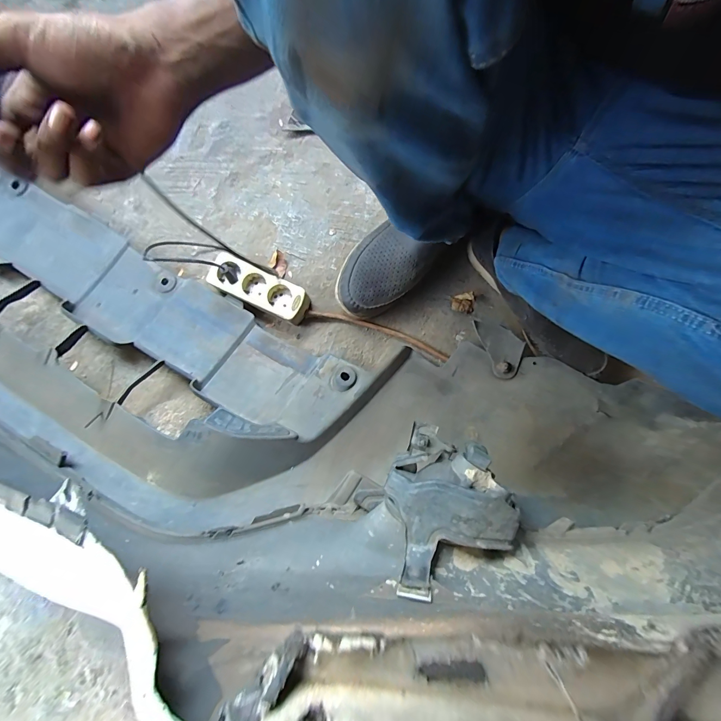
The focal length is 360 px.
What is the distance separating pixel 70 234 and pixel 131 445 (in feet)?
1.232

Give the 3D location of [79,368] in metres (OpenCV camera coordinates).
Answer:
(-0.436, 0.013, 0.558)

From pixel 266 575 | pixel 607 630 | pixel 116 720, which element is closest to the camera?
pixel 607 630

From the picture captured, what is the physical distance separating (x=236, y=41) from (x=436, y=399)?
450 mm

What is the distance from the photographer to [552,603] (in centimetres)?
28.5

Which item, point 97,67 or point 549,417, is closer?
point 97,67

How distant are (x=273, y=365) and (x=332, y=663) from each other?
0.465m

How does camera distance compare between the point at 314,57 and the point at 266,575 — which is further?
the point at 266,575

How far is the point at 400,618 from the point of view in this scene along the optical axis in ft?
0.879

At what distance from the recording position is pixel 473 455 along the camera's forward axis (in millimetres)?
351

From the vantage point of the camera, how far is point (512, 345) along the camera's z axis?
535mm

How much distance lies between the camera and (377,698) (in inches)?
3.87

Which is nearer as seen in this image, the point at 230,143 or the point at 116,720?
the point at 116,720

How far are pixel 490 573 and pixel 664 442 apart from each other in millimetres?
284

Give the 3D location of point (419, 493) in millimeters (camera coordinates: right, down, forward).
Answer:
(54, 124, 331)

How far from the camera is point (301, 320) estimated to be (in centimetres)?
57.5

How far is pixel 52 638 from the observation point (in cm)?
44.7

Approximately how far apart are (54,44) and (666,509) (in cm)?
63.8

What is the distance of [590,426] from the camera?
0.468 meters

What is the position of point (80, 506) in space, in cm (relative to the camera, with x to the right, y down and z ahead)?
(-20.0, 10.5, 25.4)

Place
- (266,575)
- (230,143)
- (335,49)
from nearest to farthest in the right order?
(335,49) < (266,575) < (230,143)

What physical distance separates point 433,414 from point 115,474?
44.9 cm

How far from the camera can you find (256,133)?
64.1cm
